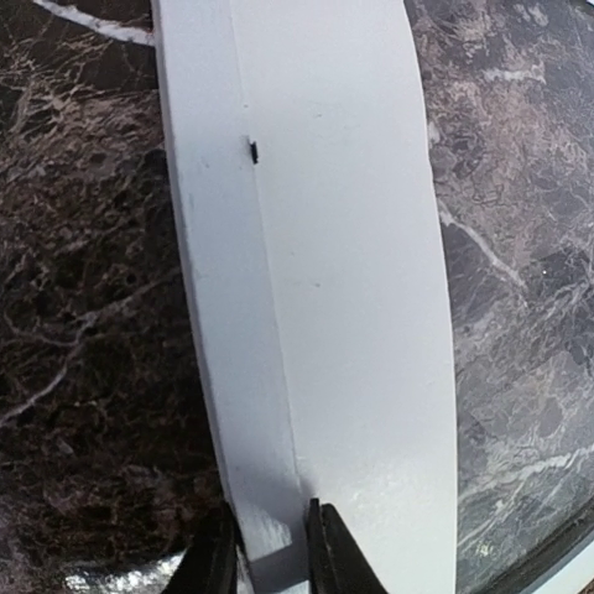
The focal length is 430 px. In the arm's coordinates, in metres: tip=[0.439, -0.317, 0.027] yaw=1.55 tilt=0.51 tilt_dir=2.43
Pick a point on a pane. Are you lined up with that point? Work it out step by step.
Pane: pixel (547, 99)
Spot straight below the gripper: (273, 523)
Error right in the picture ≈ 0.120 m
Error up in the picture ≈ 0.131 m
Picture right, in the arm's axes = (cos(yaw), sin(yaw)) = (cos(1.55), sin(1.55)) = (0.021, 1.000)
Picture up, in the arm's axes = (-sin(yaw), cos(yaw)) = (-1.000, 0.021)
Move = error right * picture right + error up * picture up = 0.120 * (0.021, 1.000) + 0.131 * (-1.000, 0.021) = (-0.128, 0.123) m
New position = tip + move = (0.439, -0.317) + (-0.128, 0.123) = (0.311, -0.194) m
Length of the move = sqrt((-0.128)^2 + 0.123^2) = 0.178 m
Lined up (within 0.02 m)? 0.178 >= 0.02, so no
